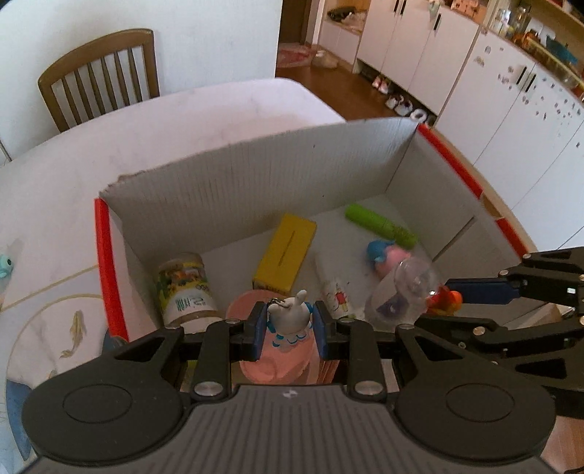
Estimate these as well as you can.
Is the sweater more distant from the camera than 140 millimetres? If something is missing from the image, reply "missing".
missing
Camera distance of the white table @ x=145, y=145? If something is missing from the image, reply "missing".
321 millimetres, roughly.
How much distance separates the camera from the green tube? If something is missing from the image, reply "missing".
About 271 millimetres from the camera.
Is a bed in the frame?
No.
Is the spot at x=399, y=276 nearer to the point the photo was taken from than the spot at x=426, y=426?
No.
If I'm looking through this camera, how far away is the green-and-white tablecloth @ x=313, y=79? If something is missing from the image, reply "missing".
missing
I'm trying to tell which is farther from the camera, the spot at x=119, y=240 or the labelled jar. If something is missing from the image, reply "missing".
The labelled jar is more distant.
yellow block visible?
Yes.
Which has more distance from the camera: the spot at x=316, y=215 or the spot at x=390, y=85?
The farther one is the spot at x=390, y=85.
